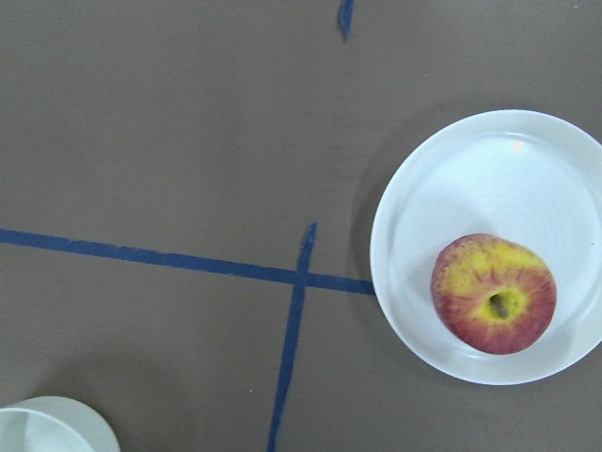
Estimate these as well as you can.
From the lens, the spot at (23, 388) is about 12.5 in away.
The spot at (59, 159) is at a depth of 12.2 in.
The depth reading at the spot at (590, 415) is 12.4 in.
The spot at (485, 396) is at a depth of 12.4 in.
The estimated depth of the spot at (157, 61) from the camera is 12.1 in.
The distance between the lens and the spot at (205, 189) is 12.3 in.
